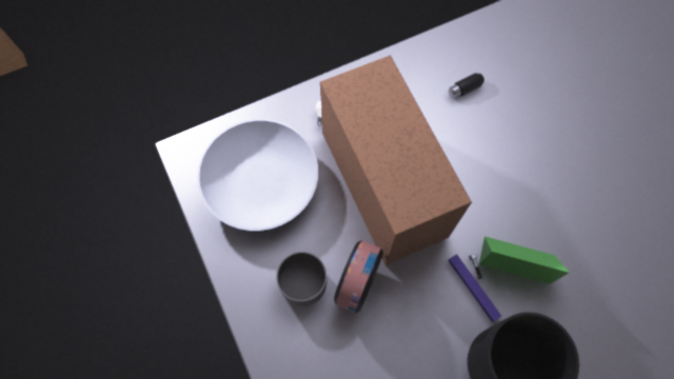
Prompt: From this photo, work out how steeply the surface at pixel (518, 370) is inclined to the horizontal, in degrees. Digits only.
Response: 0

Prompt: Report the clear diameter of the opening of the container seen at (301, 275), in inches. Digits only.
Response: 2.3

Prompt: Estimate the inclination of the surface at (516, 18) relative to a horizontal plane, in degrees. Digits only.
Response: 0

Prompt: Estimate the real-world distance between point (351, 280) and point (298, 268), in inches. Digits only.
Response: 4.1

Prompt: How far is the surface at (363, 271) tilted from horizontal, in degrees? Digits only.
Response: 1

